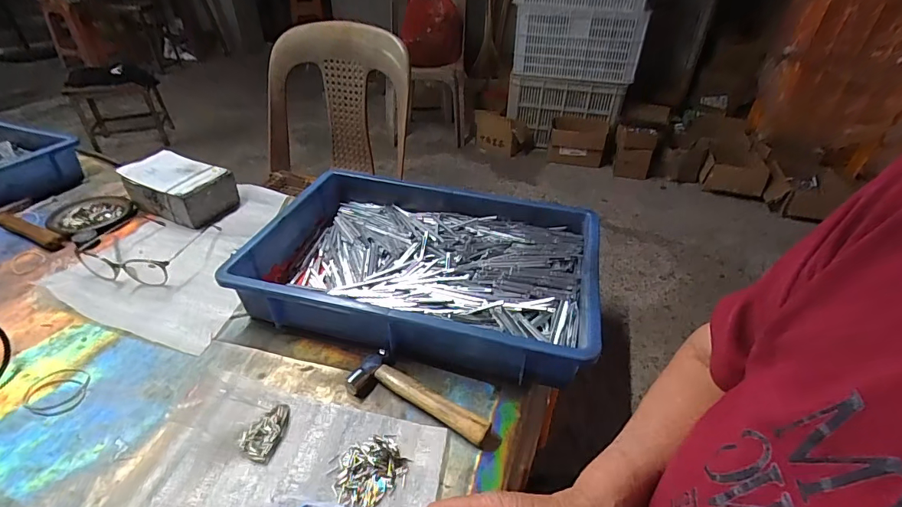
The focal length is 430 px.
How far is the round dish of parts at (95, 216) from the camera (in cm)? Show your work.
Edges: (45, 221), (134, 210)
Real size ≈ 14.6 cm
Size in the image = √((134 - 45)² + (221 - 210)²) = 90 px
Distance from the camera = focal length × real size / size in the image = 430 × 14.6 / 90 = 69.8 cm
